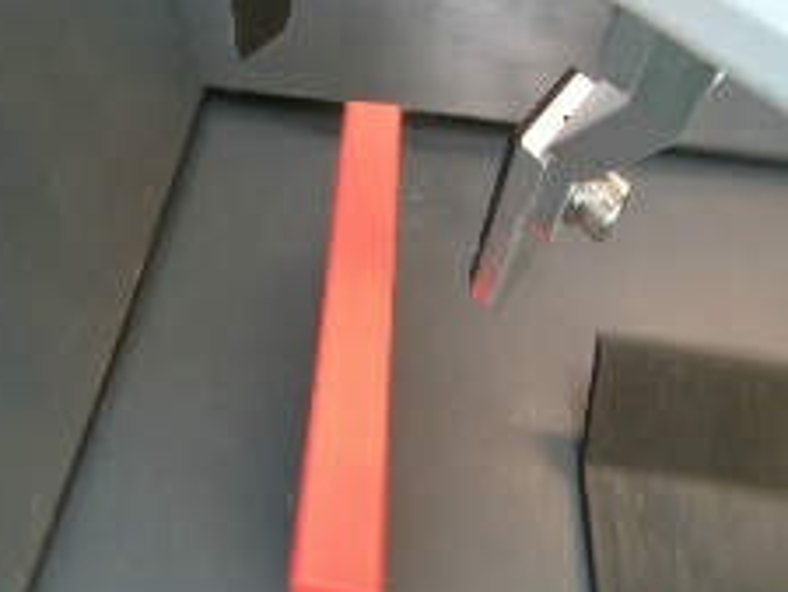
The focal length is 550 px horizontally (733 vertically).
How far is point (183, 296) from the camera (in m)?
0.27
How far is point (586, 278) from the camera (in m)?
0.27
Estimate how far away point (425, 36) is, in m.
0.31
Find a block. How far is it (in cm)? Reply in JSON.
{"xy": [337, 572], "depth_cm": 14.9}
